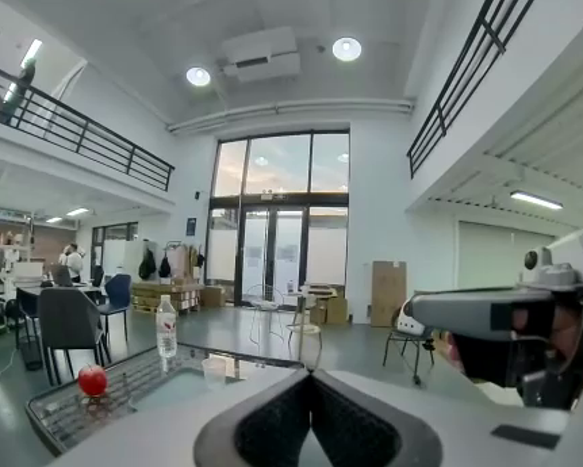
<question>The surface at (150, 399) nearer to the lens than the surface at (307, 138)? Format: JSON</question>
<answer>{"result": true}</answer>
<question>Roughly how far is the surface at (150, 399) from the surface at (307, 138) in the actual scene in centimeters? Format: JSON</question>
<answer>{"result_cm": 549}</answer>
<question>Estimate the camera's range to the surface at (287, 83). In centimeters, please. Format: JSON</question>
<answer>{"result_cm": 450}</answer>
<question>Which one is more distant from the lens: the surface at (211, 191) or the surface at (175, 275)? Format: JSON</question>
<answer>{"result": "surface at (211, 191)"}</answer>
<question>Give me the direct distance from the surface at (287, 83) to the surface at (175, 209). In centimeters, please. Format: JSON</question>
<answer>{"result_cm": 407}</answer>
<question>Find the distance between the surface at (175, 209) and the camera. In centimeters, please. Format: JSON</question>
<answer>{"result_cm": 495}</answer>
